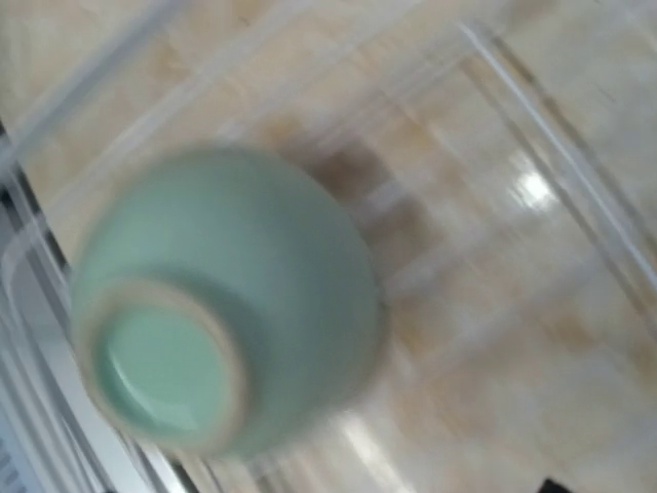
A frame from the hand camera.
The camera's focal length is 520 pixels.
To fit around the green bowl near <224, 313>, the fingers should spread 3.9in.
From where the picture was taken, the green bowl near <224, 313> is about 5.4in away.
